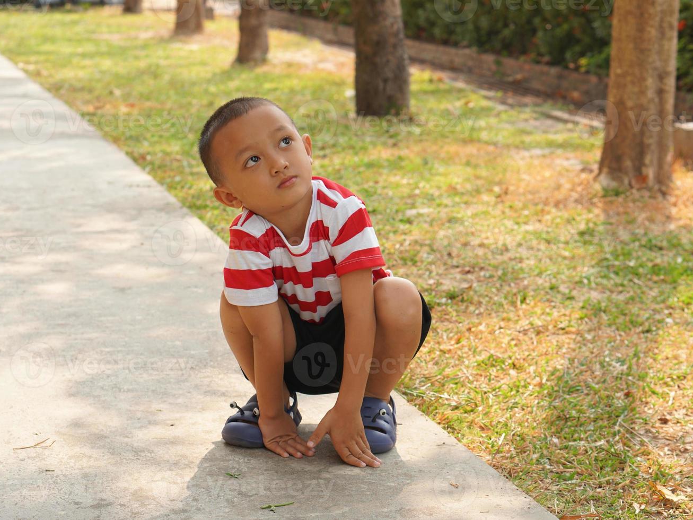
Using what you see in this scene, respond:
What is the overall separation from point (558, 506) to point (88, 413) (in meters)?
1.31

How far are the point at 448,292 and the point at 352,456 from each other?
5.23ft

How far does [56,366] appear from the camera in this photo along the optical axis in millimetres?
2791

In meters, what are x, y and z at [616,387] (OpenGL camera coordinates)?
(0.90, -0.42, -2.92)

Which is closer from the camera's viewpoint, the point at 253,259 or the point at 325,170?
the point at 253,259

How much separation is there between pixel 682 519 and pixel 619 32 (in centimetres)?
380

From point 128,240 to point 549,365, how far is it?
2.09 m

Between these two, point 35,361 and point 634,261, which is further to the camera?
point 634,261

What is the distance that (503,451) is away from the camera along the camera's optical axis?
2488 millimetres

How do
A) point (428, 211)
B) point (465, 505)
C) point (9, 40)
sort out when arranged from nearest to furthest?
point (465, 505)
point (428, 211)
point (9, 40)

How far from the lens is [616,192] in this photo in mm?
5311

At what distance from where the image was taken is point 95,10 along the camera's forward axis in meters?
20.2

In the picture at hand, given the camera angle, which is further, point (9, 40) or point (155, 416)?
point (9, 40)

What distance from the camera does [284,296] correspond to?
91.1 inches

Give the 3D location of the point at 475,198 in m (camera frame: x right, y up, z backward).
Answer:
(0.77, 0.37, -5.25)

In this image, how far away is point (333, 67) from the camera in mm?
11501

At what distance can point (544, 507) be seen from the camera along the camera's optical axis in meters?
2.18

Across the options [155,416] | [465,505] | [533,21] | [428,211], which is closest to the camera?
[465,505]

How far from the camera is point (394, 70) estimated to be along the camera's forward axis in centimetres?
758

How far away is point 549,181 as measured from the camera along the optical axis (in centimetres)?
563

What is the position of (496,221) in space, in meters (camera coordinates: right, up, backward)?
(0.83, 0.22, -4.82)

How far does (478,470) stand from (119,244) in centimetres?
238

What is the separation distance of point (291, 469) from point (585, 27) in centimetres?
881
